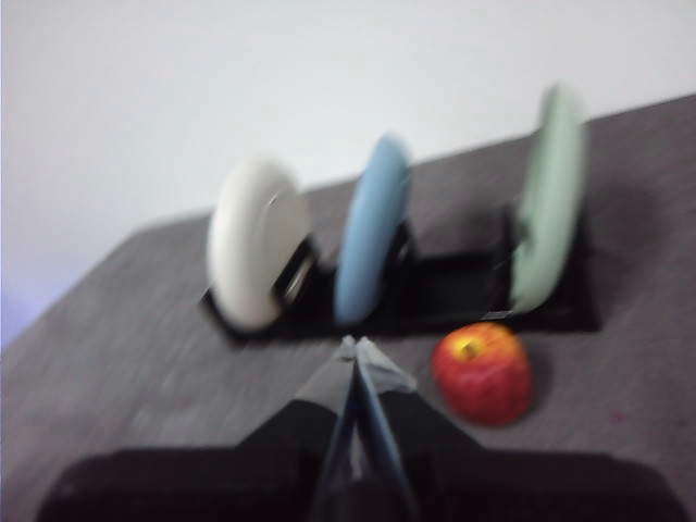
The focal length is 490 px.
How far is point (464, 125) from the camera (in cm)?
76.9
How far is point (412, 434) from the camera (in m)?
0.084
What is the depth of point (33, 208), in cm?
112.5
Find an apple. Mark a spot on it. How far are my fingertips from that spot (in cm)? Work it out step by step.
Where the fingertips would meet: at (356, 353), depth ≈ 13.4 cm
Apple: at (480, 364), depth ≈ 35.0 cm
Ahead = object depth - fingertip depth = 35.0 - 13.4 = 21.6 cm
Right of the fingertips ≈ 8.8 cm
Down from the fingertips ≈ 4.9 cm
Straight-line distance = √(ahead² + right² + down²) = √(21.6² + 8.8² + 4.9²) = 23.8 cm
